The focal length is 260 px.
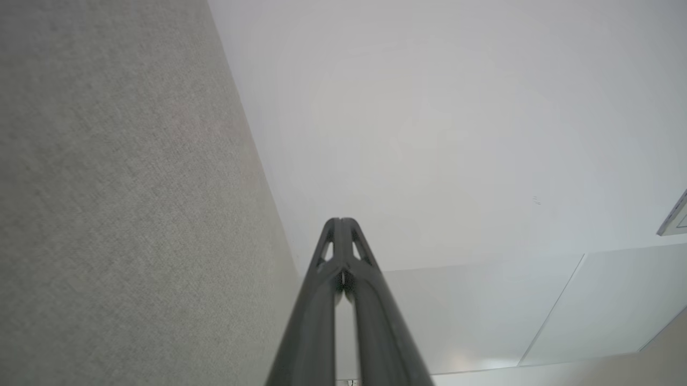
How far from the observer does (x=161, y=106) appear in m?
0.207

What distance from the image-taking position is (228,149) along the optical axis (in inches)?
12.20

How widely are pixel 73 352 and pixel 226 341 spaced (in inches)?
5.96

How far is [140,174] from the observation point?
179mm

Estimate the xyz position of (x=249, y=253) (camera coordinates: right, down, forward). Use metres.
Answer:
(-0.117, 0.088, 0.330)

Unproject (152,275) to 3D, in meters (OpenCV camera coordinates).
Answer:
(-0.132, 0.064, 0.178)

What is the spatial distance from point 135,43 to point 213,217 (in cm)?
15.8

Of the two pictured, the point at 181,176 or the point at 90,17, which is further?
the point at 181,176

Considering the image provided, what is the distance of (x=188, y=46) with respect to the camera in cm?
25.8

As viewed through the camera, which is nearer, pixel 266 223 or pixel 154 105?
pixel 154 105

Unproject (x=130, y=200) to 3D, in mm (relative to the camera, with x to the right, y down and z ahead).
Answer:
(-139, 11, 168)

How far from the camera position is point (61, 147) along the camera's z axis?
13.1cm

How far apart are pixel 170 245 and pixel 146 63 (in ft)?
0.466

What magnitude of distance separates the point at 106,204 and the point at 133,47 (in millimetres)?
118

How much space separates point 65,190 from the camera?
130 millimetres

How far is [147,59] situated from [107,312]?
18.1 cm

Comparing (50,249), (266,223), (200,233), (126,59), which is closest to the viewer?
(50,249)

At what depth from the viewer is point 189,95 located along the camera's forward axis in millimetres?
247

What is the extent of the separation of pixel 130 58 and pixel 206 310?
213mm

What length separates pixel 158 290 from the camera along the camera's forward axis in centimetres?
18.2

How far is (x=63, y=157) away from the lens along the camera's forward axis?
131 mm

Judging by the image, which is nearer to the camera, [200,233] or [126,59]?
[126,59]

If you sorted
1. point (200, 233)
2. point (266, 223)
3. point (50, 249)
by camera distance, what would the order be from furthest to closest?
1. point (266, 223)
2. point (200, 233)
3. point (50, 249)
